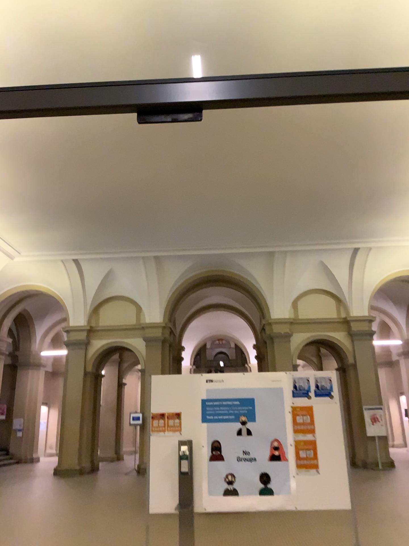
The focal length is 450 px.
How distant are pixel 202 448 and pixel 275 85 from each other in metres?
3.58

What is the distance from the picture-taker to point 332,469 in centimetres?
406

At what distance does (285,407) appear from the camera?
4.25m

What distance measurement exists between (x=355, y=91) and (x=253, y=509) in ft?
12.3

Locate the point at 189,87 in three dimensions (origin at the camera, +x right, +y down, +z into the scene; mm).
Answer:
(-42, -534, 1347)

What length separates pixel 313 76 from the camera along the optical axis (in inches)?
53.0

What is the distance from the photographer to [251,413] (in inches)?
167

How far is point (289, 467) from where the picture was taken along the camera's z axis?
4082 mm

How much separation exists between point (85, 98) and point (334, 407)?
373cm

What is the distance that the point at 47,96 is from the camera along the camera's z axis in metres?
1.37

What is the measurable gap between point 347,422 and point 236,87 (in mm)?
3738

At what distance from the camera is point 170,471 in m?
4.10

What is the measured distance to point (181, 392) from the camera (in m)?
4.34

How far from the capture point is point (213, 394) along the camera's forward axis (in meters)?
4.31

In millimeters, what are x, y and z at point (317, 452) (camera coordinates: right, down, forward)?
(1033, 1678, 4113)

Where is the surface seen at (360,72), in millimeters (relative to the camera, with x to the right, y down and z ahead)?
(465, -578, 1347)
